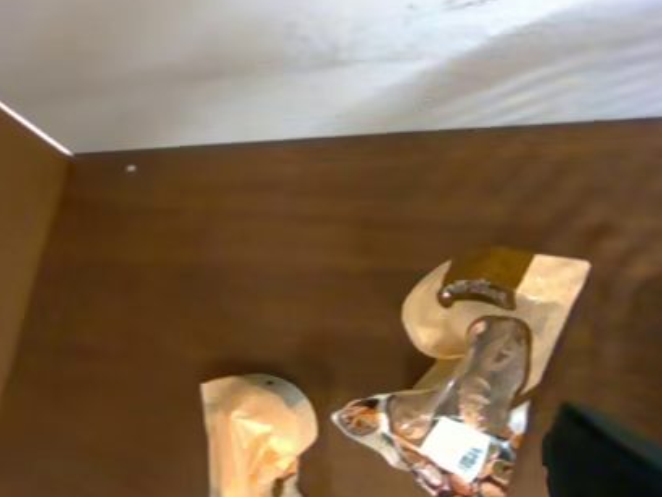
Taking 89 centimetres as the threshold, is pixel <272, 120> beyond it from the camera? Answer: No
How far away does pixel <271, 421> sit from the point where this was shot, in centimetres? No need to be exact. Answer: Roughly 45 centimetres
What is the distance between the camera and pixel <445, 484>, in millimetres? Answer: Roughly 422 millimetres
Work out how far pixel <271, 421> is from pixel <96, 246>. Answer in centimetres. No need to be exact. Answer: Roughly 34 centimetres
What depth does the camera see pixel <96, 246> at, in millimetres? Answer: Roughly 634 millimetres
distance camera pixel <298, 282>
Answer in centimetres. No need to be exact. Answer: Roughly 54 centimetres
